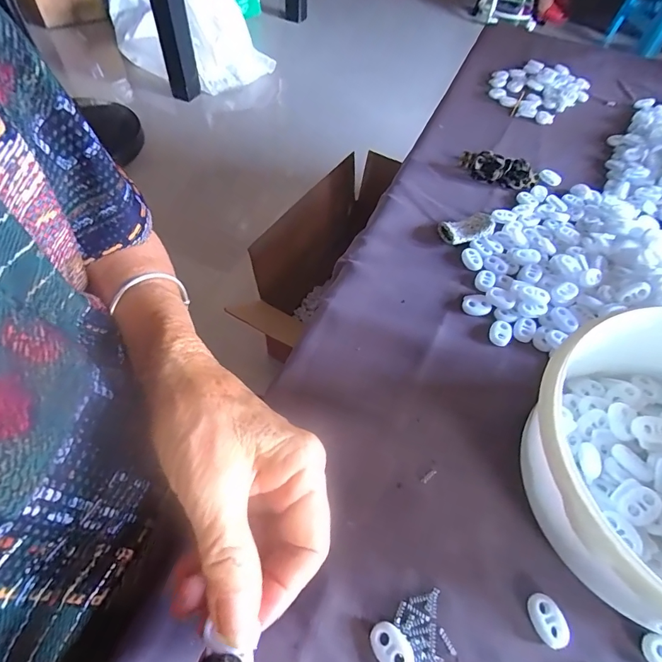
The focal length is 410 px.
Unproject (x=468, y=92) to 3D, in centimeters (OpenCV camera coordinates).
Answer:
(17.7, -30.7, 52.7)

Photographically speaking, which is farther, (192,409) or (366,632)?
(366,632)

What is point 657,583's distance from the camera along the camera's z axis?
0.510 feet

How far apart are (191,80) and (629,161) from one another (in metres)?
1.351

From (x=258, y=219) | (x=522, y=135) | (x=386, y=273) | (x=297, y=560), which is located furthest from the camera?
(x=258, y=219)

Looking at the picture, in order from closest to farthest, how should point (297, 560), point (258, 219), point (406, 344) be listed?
point (297, 560)
point (406, 344)
point (258, 219)

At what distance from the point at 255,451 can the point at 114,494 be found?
78 mm

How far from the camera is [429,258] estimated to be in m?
0.354

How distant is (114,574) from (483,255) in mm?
339

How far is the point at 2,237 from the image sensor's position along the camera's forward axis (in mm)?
171

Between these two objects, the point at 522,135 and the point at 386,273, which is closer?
the point at 386,273

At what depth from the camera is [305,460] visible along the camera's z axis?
18.0 cm

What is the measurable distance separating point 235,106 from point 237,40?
0.220m

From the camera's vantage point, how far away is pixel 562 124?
48.9cm

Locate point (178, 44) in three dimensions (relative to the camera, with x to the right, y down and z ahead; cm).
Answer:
(-47.4, -88.7, 126.8)

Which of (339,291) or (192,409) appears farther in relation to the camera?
(339,291)

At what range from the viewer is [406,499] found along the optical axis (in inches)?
9.28

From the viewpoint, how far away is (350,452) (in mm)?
250

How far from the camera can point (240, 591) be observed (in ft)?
0.505

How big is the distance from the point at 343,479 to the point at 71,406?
0.147 m

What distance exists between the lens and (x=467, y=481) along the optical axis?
0.243 m

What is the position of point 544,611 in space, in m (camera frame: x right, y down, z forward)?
(0.107, 0.141, 0.205)

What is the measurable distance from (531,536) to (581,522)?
65 millimetres
